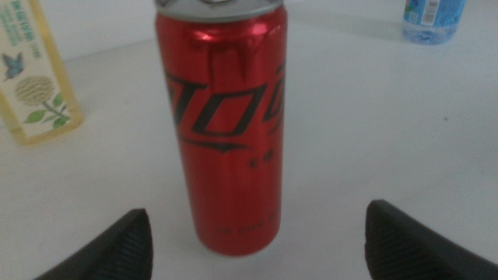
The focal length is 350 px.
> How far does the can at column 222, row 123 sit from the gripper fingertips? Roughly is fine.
0.05m
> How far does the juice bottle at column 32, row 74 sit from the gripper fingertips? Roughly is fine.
0.26m
